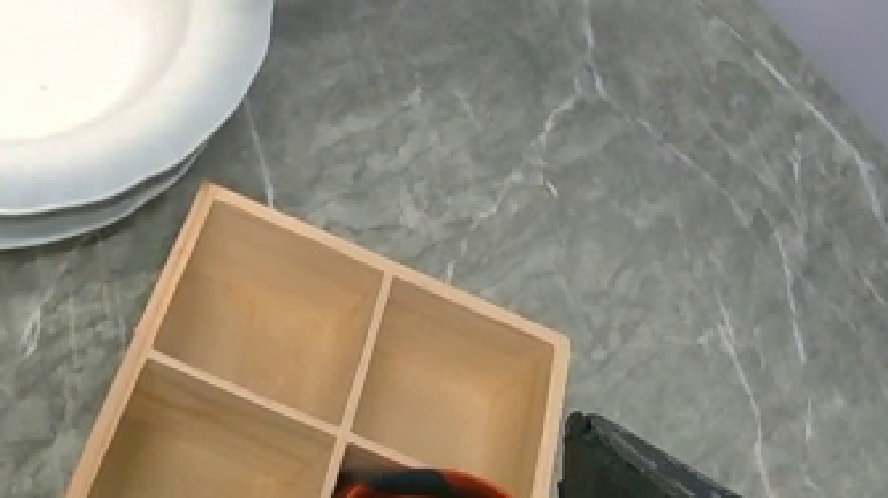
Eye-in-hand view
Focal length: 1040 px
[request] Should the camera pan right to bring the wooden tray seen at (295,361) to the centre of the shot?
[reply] No
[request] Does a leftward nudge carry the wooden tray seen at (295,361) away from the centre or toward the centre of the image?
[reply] Away from the centre
